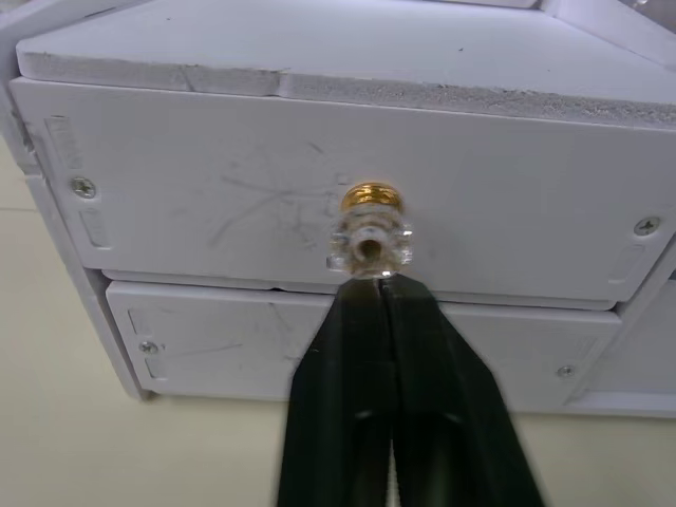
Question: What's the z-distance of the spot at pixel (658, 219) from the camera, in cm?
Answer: 9.8cm

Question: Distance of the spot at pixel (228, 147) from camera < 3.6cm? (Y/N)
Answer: N

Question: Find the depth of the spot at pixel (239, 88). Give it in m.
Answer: 0.083m

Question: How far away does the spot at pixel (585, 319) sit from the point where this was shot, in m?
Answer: 0.118m

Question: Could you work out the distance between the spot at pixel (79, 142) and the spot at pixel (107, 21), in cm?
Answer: 3.5cm

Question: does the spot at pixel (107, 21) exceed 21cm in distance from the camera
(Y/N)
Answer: N

